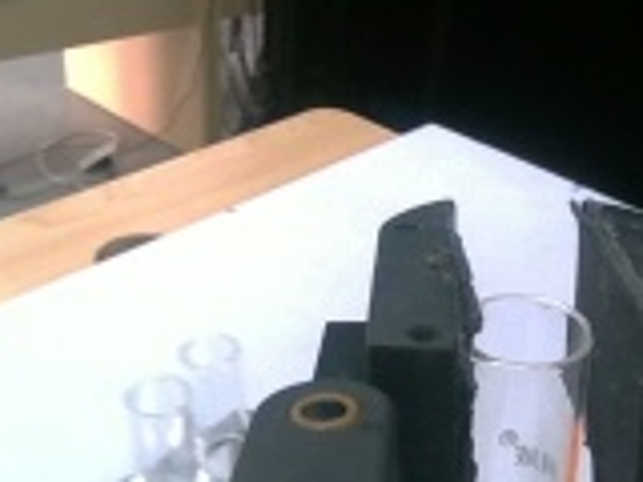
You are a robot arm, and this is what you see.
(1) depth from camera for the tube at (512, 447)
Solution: 8.8 cm
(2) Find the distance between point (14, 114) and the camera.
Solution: 223.5 cm
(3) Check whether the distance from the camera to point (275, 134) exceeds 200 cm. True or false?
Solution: false
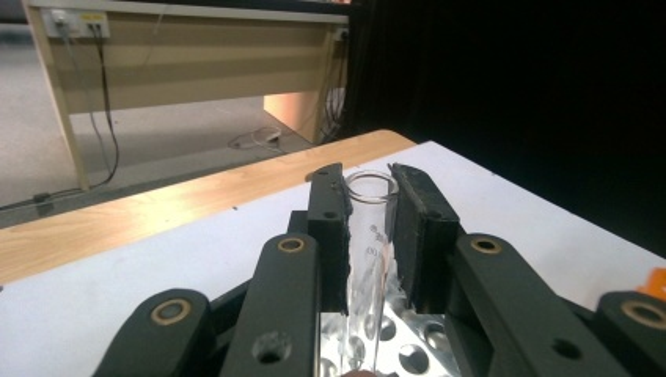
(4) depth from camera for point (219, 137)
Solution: 195.1 cm
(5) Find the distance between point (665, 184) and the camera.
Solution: 85.7 cm
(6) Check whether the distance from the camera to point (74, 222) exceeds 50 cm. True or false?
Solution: false
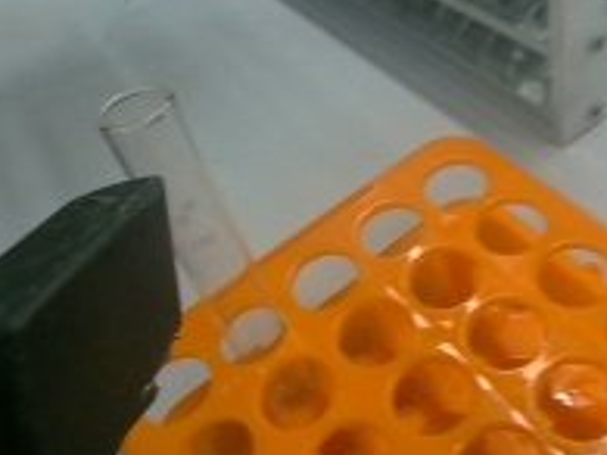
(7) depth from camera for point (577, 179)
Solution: 23.2 cm
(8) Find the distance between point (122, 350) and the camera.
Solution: 8.6 cm
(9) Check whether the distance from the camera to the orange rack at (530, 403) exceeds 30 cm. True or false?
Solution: false
